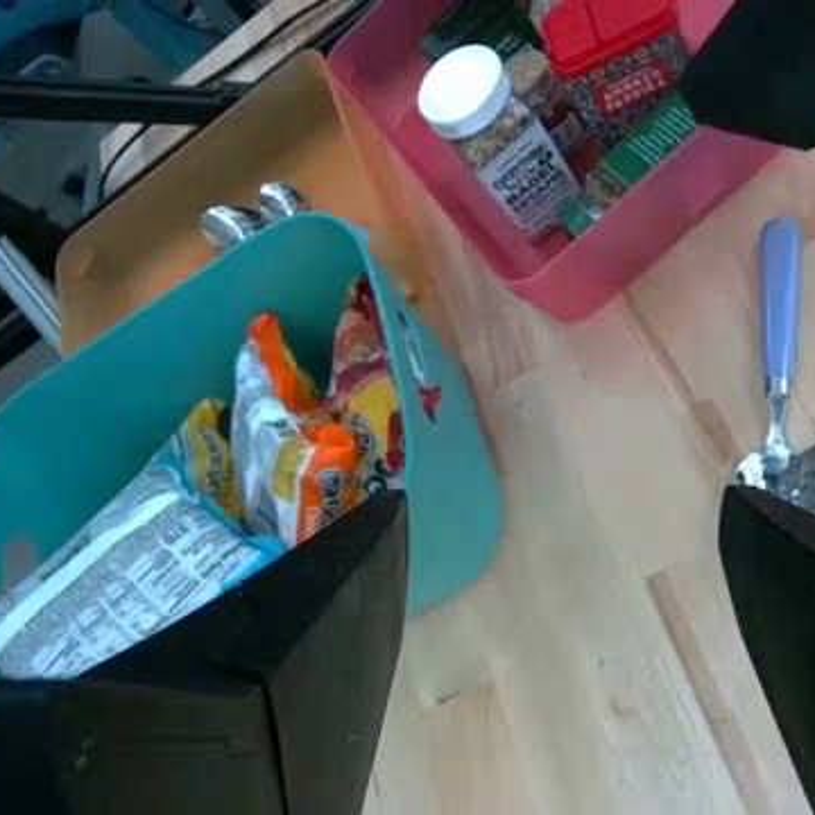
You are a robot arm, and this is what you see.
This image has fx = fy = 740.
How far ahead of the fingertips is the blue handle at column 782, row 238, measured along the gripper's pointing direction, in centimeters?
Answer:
27.5
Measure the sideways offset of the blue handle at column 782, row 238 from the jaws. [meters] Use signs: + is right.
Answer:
0.123
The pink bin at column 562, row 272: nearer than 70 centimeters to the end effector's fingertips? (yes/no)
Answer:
Yes
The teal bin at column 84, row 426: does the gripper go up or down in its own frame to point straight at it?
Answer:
down
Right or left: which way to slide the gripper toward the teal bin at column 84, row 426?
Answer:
left
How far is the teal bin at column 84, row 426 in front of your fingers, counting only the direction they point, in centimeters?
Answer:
30.2
